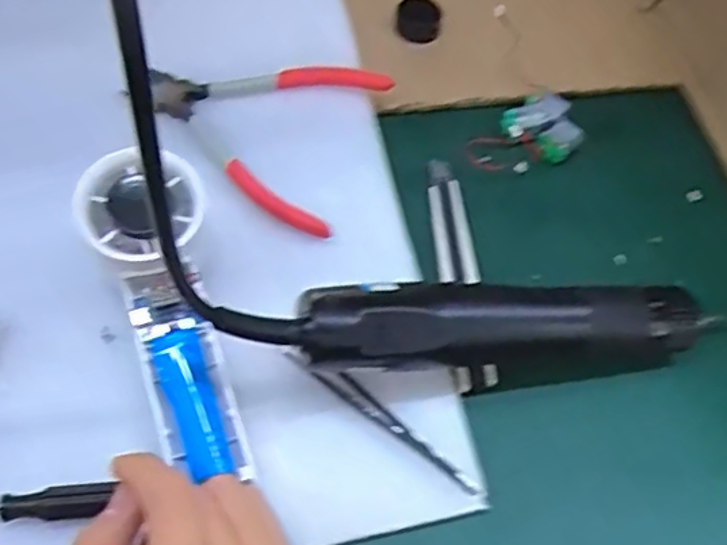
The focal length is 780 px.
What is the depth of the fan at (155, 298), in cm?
35.9
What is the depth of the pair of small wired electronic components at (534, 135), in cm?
46.7
